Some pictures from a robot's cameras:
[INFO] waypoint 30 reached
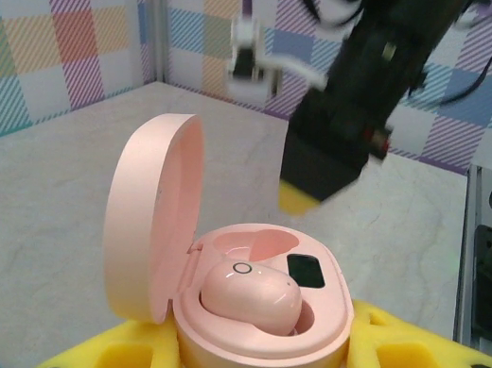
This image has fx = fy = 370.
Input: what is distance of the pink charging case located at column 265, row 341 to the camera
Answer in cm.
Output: about 6.5 cm
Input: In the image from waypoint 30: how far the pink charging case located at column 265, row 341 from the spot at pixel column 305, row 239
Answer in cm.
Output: about 4.6 cm
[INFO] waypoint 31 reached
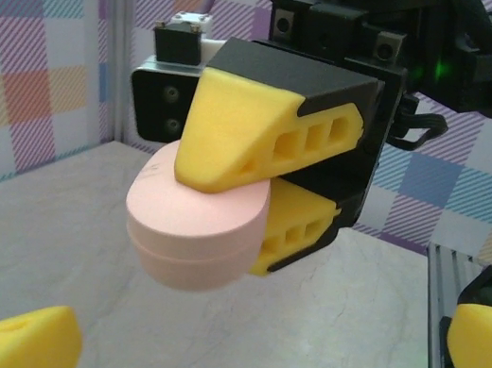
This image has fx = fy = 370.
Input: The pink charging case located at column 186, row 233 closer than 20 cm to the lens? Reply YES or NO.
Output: YES
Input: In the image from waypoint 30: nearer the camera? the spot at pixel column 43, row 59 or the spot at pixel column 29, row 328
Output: the spot at pixel column 29, row 328
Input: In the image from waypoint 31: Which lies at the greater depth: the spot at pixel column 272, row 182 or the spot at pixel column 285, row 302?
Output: the spot at pixel column 285, row 302
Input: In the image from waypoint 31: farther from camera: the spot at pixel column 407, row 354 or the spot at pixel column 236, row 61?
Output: the spot at pixel column 407, row 354
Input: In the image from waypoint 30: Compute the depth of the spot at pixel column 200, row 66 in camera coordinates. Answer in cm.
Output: about 89.3 cm
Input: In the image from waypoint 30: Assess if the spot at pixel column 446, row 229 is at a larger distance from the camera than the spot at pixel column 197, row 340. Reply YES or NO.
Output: YES
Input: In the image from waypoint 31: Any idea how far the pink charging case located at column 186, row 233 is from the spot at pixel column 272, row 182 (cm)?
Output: about 6.9 cm
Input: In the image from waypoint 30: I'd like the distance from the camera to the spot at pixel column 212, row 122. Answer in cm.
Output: about 73.4 cm
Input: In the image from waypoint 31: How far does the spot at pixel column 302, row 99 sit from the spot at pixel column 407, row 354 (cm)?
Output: about 45.9 cm
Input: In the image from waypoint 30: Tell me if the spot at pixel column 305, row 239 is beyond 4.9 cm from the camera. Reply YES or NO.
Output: YES
